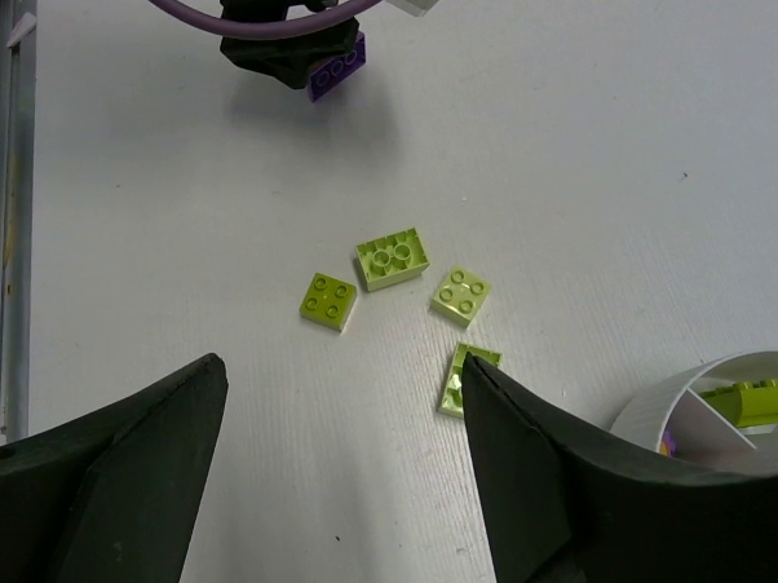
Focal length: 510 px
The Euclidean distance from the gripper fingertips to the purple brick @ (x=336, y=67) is 36 centimetres.
